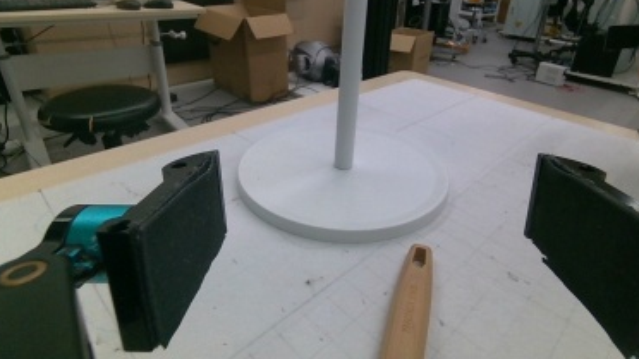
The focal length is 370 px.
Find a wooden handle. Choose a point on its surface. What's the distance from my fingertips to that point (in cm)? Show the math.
Where the fingertips would meet: at (370, 177), depth ≈ 11.4 cm
Wooden handle: at (409, 304), depth ≈ 22.4 cm
Ahead = object depth − fingertip depth = 22.4 − 11.4 = 11.0 cm
Right of the fingertips ≈ 3.3 cm
Down from the fingertips ≈ 8.4 cm
Total distance = √(ahead² + right² + down²) = √(11.0² + 3.3² + 8.4²) = 14.2 cm
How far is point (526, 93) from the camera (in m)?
2.752
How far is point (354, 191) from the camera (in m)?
0.340
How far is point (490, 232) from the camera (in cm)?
31.2
